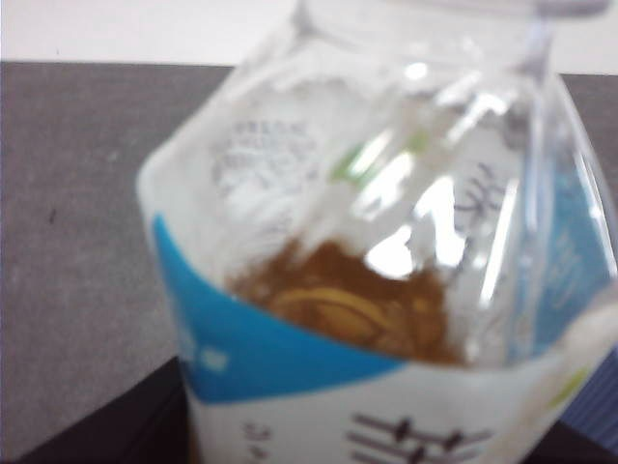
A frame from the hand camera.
### How far off is the spot at <49, 448> from whoever took this picture? A rough figure will do. Tell me briefly.
About 71mm.

### Depth estimate for the spot at <237, 52>, please. A rough figure will do. Tell me briefly.
Roughly 549mm from the viewpoint.

### Between the spot at <242, 343> and the spot at <76, 169>, which is at greater depth? Tell me briefly.
The spot at <76, 169>, it's more distant.

### Verify: the spot at <591, 84> has smaller depth from the camera than the spot at <393, 422>. Yes or no?
No.

### What is the direct line distance between the spot at <76, 169> and the spot at <393, 422>? A rough figure will do. Tell me briefly.
I get 412mm.

### What depth does the camera see the spot at <126, 60> at? A rough figure will do. Tell me briefly.
That's 538mm.

### Estimate the real-world distance between the spot at <49, 448> and the spot at <591, 84>. A rough figure will do. Tell me briefly.
I'd say 667mm.

